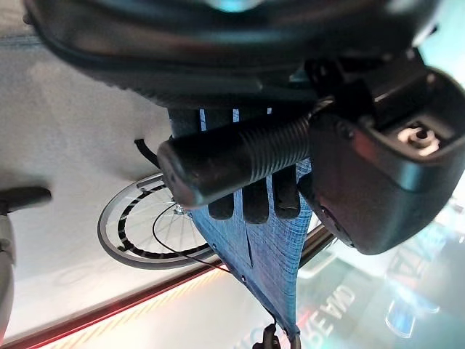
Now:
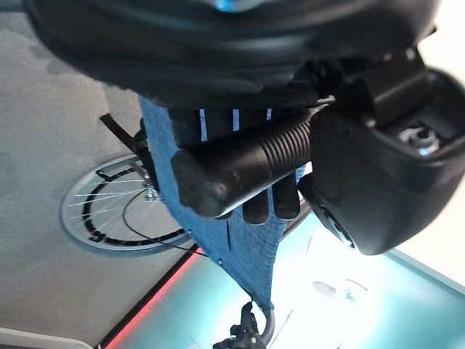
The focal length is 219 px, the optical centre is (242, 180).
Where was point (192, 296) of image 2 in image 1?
hidden
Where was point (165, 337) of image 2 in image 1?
hidden
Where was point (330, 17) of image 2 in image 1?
on the gripper
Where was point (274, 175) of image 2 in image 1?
on the gripper
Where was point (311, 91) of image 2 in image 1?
on the gripper
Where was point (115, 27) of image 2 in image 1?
on the gripper
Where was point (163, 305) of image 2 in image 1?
hidden
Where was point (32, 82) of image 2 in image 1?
[141, 108]
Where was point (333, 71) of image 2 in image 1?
on the gripper
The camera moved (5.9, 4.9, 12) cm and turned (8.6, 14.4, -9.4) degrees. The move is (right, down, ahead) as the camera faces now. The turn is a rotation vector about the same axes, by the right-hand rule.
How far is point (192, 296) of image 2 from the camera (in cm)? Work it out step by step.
Match in image 1: hidden, so can't triangulate
Estimated depth ≈ 139.5 cm
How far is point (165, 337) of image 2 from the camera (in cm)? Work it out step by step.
Match in image 1: hidden, so can't triangulate
Estimated depth ≈ 124.9 cm
